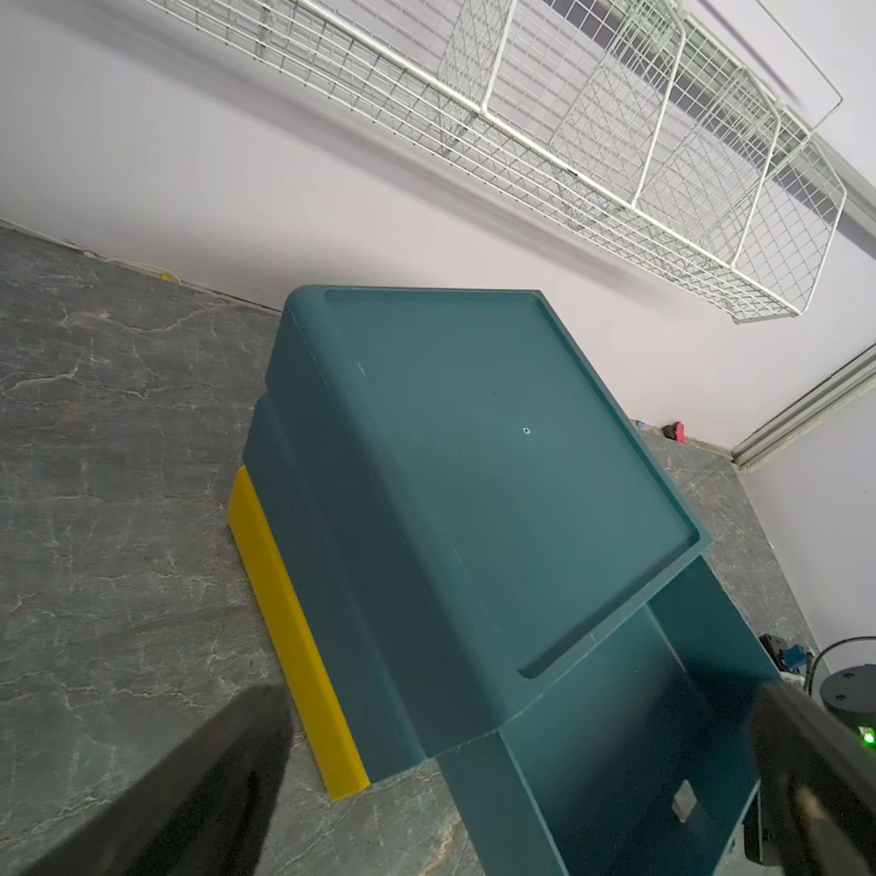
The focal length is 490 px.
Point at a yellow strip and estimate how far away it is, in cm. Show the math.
Position in the image: (308, 679)
Edges: (233, 490), (352, 794)
Apparent size = sqrt((352 - 233)^2 + (794 - 490)^2) = 326 px
True size ≈ 19.6 cm
Distance = focal length * true size / apparent size = 490 * 19.6 / 326 = 29.5 cm
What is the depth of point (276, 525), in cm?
28.9
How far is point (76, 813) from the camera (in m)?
0.259
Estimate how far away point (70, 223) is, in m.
0.432
